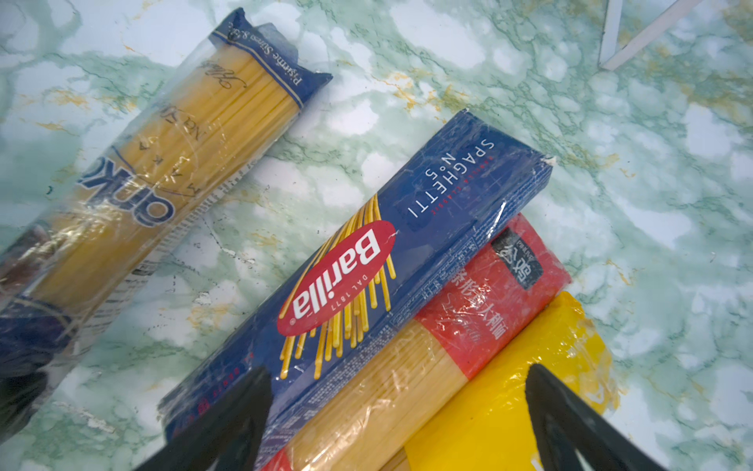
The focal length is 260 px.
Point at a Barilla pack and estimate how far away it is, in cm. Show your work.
Position in the image: (320, 327)
Edges: (313, 254), (393, 336)
Size in the image = √((393 - 313)² + (336 - 254)²) = 115 px
True size ≈ 6.7 cm
Distance from the camera = focal length × true size / size in the image = 260 × 6.7 / 115 = 15.1 cm
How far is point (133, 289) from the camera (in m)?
0.161
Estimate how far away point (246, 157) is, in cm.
17.0
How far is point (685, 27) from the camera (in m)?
0.231
